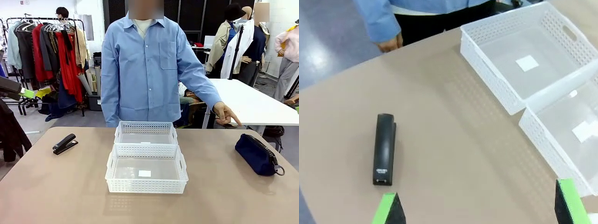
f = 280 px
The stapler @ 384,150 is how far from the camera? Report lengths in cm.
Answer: 44.2
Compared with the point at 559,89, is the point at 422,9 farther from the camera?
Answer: Yes
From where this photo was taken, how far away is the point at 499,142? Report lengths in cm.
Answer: 53.3
